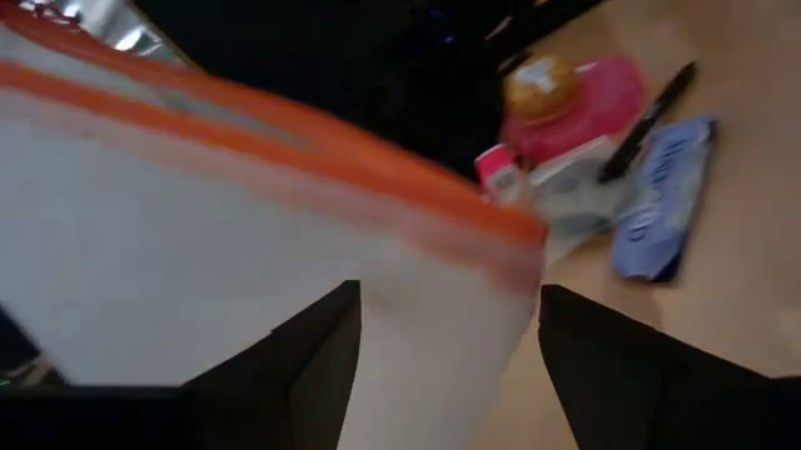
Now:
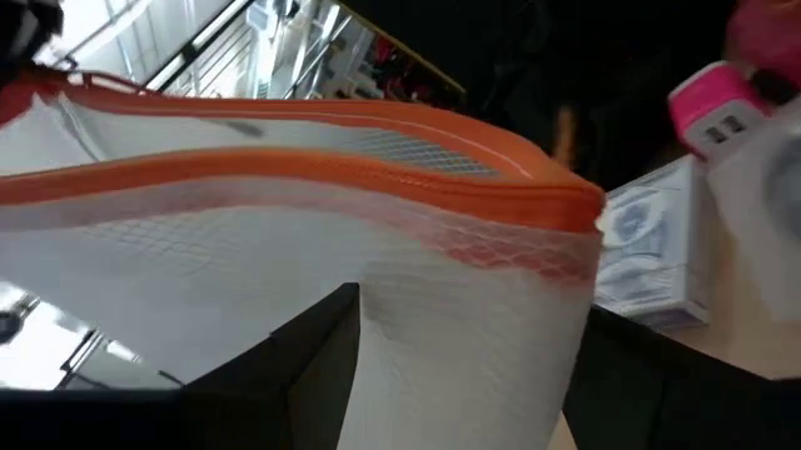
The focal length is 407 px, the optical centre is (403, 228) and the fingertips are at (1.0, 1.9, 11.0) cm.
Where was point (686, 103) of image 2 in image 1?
[485, 164]
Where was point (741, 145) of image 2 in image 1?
[511, 191]
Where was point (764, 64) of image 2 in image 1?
[520, 151]
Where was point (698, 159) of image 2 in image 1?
[492, 196]
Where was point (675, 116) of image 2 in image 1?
[480, 172]
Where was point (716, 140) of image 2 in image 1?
[500, 187]
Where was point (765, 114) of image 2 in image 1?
[521, 176]
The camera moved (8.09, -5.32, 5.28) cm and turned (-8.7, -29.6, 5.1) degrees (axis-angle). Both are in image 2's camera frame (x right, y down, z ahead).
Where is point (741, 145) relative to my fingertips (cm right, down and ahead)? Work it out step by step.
Match in image 1: (511, 191)
Lens distortion: small
Without the rotation = (511, 191) rotated by (8.7, 29.6, -5.1) degrees = (803, 75)
Disparity in y = 75 - 145 = -70 px
Pixels from centre = 75 - 228 = -153 px
Depth = (focal length * move down - pixels from centre * move ahead) / disparity = (407 * (-5.32) - (-153) * 5.28) / (-70) = (-2165.24 - (-807.84)) / (-70) = -1357.4 / (-70) = 19.4 cm
Right of the camera ≈ 16.4 cm
Down from the camera ≈ -4.0 cm
Offset = (right, down, depth) - fingertips = (16.4, -4.0, 19.4) - (1.0, 1.9, 11.0) = (15.4, -5.9, 8.4) cm
Between the fingers? no
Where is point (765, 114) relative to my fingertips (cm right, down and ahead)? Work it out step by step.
Match in image 1: (521, 176)
Lens distortion: small
Without the rotation = (521, 176) rotated by (8.7, 29.6, -5.1) degrees = (823, 50)
Disparity in y = 50 - 114 = -64 px
Pixels from centre = 50 - 228 = -178 px
Depth = (focal length * move down - pixels from centre * move ahead) / disparity = (407 * (-5.32) - (-178) * 5.28) / (-64) = (-2165.24 - (-939.84)) / (-64) = -1225.4 / (-64) = 19.1 cm
Right of the camera ≈ 17.2 cm
Down from the camera ≈ -5.5 cm
Offset = (right, down, depth) - fingertips = (17.2, -5.5, 19.1) - (1.0, 1.9, 11.0) = (16.2, -7.4, 8.1) cm
Between the fingers? no
